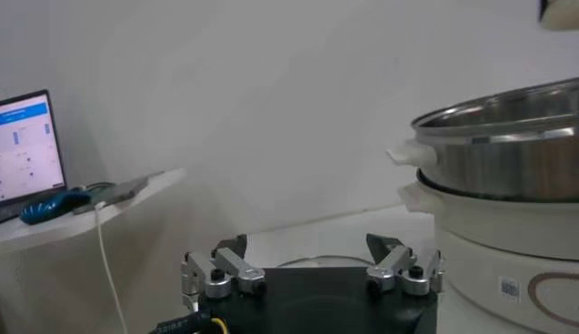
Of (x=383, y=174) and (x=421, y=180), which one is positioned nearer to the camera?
(x=421, y=180)

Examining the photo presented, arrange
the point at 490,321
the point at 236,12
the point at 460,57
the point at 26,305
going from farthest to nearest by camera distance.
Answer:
the point at 26,305 > the point at 236,12 > the point at 460,57 > the point at 490,321

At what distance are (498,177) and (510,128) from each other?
0.046m

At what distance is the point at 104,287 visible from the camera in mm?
891

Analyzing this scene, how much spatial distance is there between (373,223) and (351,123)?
0.229 metres

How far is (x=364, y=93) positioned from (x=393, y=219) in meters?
0.284

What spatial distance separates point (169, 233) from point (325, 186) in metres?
0.446

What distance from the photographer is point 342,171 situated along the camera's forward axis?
2.350 feet

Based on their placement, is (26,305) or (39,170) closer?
(39,170)

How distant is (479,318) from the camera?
33.0 cm

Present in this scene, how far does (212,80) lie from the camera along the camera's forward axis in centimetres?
71.6

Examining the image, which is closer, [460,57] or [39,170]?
[460,57]

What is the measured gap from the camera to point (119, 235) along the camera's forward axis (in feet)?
2.751

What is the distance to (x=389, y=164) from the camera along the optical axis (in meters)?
0.697

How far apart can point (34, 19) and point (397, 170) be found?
97.0cm

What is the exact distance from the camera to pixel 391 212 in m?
0.677

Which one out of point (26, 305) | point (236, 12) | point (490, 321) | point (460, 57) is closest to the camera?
point (490, 321)

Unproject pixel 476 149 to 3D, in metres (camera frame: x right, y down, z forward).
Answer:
(0.175, -0.016, 0.279)

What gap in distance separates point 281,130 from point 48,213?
463mm

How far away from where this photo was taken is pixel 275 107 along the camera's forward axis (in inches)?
27.84

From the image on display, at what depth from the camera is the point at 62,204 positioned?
44.0cm

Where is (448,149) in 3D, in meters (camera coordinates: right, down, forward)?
(0.164, -0.018, 0.309)

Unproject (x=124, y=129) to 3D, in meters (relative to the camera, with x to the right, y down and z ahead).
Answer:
(-0.426, -0.096, 0.773)
